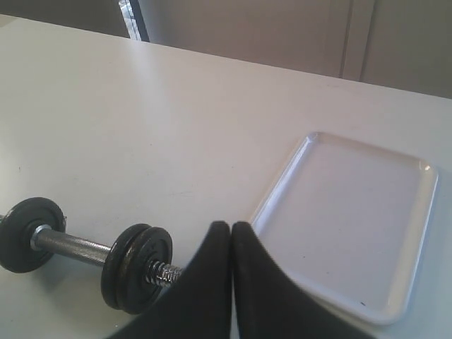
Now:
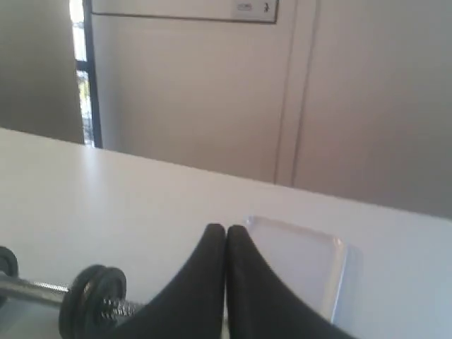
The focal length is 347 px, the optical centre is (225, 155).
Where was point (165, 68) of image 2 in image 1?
out of view
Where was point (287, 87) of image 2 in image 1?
out of view
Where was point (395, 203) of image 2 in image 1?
out of view
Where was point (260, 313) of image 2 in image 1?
on the gripper
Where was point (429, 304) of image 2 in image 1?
out of view
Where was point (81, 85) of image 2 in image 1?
out of view
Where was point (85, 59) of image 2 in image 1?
out of view
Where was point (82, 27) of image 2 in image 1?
out of view
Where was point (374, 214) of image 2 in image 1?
out of view
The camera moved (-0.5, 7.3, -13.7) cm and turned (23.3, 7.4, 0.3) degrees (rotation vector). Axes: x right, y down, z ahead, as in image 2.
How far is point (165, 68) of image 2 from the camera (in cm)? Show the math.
Match in image 1: out of view, so can't triangulate
Estimated depth ≈ 119.3 cm
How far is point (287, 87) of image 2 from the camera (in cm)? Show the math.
Match in image 1: out of view, so can't triangulate
Estimated depth ≈ 103.3 cm
